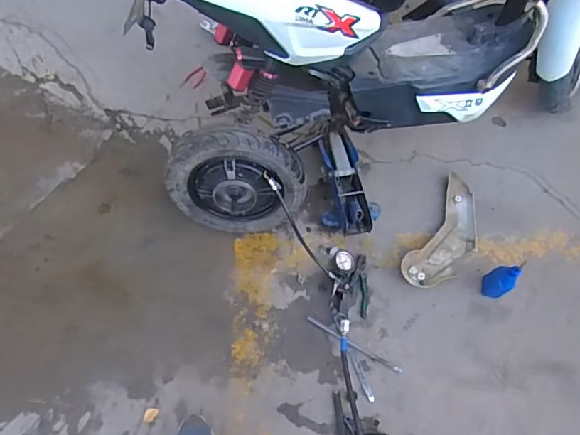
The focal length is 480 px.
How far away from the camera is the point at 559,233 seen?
1.451 m

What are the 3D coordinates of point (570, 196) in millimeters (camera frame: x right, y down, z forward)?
(919, -69, 1558)

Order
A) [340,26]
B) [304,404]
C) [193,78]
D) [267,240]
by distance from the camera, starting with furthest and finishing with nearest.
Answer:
[193,78]
[267,240]
[304,404]
[340,26]

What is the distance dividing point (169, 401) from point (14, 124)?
107.4cm

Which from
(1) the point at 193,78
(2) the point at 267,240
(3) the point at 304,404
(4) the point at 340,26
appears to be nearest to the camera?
(4) the point at 340,26

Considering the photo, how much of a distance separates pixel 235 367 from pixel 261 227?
41.6 cm

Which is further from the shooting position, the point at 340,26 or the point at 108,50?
the point at 108,50

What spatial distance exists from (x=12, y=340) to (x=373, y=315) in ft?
3.461

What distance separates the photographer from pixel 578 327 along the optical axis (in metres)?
1.357

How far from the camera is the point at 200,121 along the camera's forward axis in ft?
5.388

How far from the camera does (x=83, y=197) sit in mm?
1534

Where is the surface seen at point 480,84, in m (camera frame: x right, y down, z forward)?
(0.500, -0.349, 1.249)

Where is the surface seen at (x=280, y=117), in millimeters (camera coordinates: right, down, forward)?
(-26, -271, 1288)

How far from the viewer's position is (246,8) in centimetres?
98.0

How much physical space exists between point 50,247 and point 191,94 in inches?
27.13

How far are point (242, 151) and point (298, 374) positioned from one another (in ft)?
2.121

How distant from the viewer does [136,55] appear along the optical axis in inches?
66.64

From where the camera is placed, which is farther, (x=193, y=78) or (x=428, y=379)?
(x=193, y=78)

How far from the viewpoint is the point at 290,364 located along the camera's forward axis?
1.359 metres

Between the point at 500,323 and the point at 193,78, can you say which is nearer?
the point at 500,323

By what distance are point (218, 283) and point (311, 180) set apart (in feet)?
1.529

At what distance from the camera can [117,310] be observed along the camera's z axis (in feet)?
4.652

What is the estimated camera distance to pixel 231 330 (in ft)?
4.552
